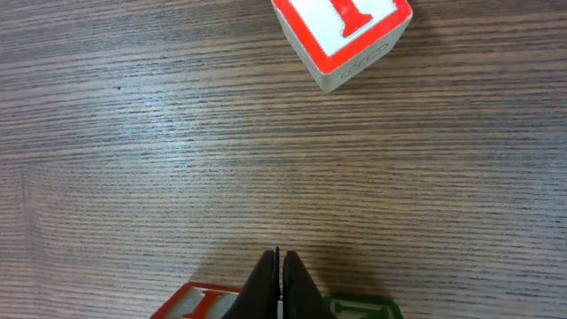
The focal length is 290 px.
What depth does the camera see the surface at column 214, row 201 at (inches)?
4.9 inches
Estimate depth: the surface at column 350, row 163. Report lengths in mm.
114 millimetres
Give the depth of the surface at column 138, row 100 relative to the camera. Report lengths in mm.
129 millimetres
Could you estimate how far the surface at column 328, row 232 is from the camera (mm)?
117 millimetres
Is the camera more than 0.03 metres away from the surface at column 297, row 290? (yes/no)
yes
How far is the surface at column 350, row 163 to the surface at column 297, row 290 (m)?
0.061 metres
